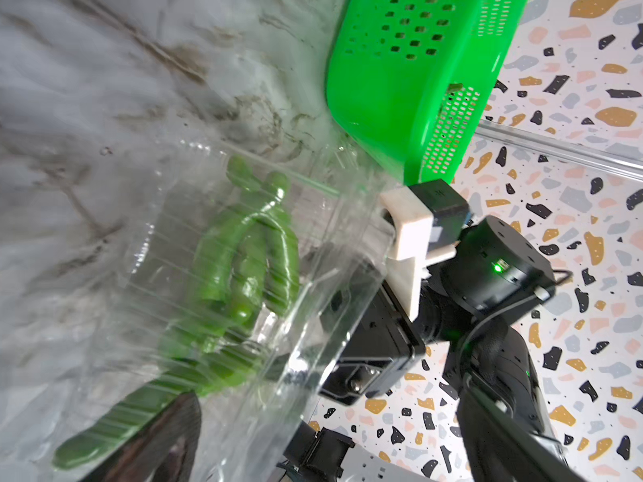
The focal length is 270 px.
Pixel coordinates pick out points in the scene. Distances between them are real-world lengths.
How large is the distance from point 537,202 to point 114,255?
0.863 meters

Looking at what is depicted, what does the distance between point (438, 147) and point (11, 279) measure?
0.469 m

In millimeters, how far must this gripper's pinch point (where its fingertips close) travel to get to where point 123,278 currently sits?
118

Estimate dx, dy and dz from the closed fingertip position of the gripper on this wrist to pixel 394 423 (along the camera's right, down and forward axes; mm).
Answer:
(195, 412, 619)

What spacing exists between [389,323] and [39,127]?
17.9 cm

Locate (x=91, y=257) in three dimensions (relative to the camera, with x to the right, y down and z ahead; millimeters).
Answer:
(-101, 7, 124)

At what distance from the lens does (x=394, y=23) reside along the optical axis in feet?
0.555

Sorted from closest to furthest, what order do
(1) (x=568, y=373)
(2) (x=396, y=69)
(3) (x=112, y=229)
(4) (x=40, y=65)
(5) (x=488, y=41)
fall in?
(4) (x=40, y=65)
(3) (x=112, y=229)
(2) (x=396, y=69)
(5) (x=488, y=41)
(1) (x=568, y=373)

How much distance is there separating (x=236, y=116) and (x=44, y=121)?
8.3 centimetres

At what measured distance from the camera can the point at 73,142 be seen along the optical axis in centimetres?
10.4

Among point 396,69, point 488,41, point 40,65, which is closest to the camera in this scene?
point 40,65

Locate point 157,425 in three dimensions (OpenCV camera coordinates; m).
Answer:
(-0.045, 0.047, 0.074)

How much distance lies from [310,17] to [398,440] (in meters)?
0.858

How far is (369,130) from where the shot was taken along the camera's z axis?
19.8 cm

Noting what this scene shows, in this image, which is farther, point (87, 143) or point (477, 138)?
point (477, 138)

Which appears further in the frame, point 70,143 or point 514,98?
point 514,98

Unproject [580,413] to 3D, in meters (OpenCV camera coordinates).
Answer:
(0.633, 0.393, 0.620)

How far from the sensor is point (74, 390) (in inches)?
5.55

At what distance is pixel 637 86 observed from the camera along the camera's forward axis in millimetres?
521

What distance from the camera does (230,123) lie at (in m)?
0.158

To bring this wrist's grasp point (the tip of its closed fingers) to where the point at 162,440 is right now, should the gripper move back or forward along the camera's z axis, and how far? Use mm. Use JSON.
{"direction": "back", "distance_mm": 21}

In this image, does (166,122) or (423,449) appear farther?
(423,449)

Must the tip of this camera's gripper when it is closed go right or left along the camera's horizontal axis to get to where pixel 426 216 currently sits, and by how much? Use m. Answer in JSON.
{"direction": "right", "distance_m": 0.049}

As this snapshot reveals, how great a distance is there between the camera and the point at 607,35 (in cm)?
51.2

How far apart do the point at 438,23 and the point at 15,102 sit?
0.611ft

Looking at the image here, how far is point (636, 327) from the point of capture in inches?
23.35

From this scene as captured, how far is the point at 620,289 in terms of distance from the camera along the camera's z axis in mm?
609
